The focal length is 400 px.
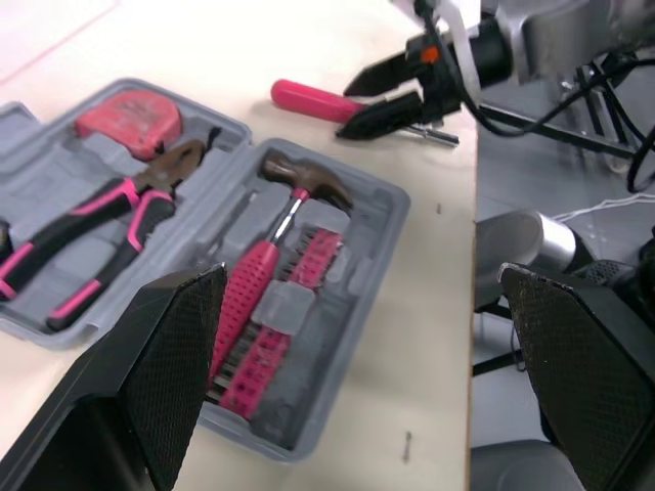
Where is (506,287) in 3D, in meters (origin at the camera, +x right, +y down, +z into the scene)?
(0.045, 0.012, 0.103)

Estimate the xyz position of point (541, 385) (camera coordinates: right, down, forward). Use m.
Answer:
(0.045, 0.031, 0.085)

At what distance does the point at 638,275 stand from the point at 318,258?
0.215 m

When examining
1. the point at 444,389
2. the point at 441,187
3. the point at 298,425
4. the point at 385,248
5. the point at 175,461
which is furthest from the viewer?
the point at 441,187

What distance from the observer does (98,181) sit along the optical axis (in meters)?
0.253

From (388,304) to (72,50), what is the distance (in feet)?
1.161

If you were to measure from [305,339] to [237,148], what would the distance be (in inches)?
5.78

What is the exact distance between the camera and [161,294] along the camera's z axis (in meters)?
0.071

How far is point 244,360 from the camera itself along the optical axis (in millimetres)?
198

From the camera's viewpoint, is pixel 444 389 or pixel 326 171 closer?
pixel 444 389

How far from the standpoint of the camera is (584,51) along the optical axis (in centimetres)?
27.7

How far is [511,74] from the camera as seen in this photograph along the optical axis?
299 millimetres

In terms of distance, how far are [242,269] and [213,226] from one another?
0.038 m

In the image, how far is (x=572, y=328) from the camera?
7.4 centimetres

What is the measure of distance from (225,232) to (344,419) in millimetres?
127

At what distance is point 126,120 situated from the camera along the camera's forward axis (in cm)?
27.9

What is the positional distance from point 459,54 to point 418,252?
142mm

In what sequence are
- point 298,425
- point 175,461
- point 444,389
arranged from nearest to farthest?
point 175,461
point 298,425
point 444,389

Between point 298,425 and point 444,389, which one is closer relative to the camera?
point 298,425

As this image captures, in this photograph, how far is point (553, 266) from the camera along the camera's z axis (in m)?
0.378

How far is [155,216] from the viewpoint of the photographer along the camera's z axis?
0.240m

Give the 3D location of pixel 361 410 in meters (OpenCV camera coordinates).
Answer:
(0.016, 0.089, 0.211)

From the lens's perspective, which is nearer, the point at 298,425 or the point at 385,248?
the point at 298,425
